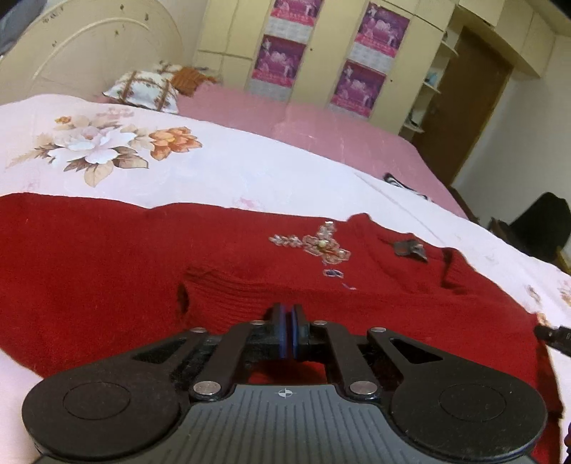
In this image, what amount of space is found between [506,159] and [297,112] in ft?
8.129

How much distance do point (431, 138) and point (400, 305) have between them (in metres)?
3.196

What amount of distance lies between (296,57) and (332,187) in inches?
87.15

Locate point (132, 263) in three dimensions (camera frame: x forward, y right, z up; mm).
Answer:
(134, -88, -9)

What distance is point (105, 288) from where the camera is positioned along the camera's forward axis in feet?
0.389

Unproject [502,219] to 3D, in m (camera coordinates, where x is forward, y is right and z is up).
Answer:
(2.107, 2.242, 0.293)

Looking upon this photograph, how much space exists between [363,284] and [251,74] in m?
2.422

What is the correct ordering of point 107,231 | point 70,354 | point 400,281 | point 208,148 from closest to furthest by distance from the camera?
1. point 70,354
2. point 107,231
3. point 400,281
4. point 208,148

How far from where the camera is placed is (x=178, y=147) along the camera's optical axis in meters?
0.273

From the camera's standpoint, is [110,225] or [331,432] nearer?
[331,432]

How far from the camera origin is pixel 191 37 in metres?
1.623

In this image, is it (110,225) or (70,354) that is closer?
(70,354)

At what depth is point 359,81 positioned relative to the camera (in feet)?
6.448

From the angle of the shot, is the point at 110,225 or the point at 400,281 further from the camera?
the point at 400,281

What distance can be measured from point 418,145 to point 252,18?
2.220 metres

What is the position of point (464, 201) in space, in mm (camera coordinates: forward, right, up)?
(2819, 2245, 577)

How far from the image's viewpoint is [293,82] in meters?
2.039

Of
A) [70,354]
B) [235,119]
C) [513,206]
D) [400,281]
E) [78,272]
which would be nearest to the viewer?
[70,354]

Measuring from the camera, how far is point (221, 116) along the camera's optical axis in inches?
46.43

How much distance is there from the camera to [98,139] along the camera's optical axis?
246 mm

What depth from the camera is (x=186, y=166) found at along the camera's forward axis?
25.1 centimetres

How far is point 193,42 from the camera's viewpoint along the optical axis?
1.712 meters

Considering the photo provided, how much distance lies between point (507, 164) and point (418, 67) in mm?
1455
